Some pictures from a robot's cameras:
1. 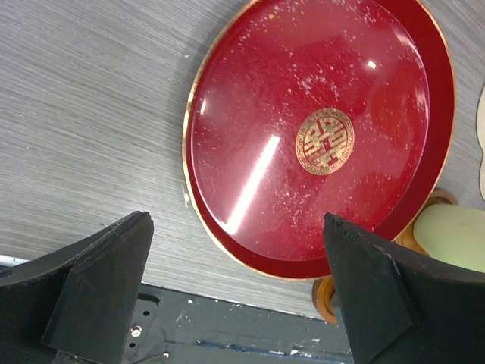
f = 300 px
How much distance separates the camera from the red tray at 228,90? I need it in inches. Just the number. 10.4
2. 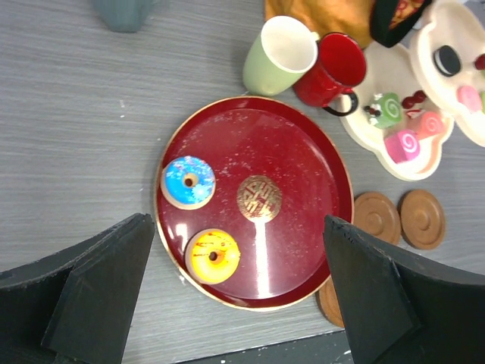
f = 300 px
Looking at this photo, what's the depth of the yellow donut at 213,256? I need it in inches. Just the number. 15.5
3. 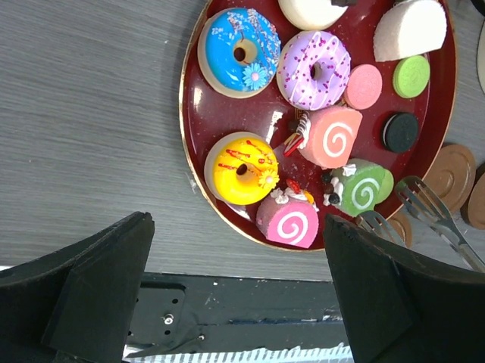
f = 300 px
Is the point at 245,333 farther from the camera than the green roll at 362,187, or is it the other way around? point at 245,333
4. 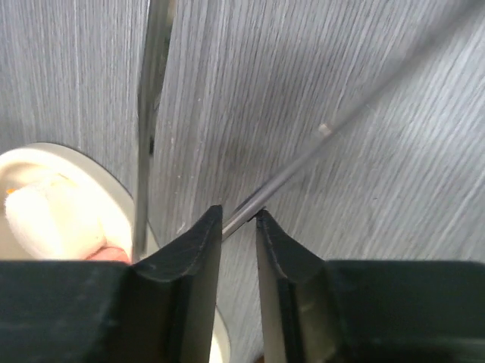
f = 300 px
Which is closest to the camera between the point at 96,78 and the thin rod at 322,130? thin rod at 322,130
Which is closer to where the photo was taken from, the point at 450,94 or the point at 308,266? point at 308,266
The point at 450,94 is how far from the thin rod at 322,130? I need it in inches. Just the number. 2.1
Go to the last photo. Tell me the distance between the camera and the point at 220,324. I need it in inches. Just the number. 8.4
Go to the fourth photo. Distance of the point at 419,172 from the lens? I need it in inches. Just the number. 5.4
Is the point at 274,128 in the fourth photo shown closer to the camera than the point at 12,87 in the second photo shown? yep
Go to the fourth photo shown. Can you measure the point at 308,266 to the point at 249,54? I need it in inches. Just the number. 4.3
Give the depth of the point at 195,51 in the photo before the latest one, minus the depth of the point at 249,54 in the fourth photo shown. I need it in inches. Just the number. 3.6
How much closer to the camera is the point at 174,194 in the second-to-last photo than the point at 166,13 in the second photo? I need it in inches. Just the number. 6.3
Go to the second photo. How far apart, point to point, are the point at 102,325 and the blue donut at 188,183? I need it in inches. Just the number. 12.0
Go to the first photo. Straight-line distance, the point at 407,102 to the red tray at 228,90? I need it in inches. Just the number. 8.2
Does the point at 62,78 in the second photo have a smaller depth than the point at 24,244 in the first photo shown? nope
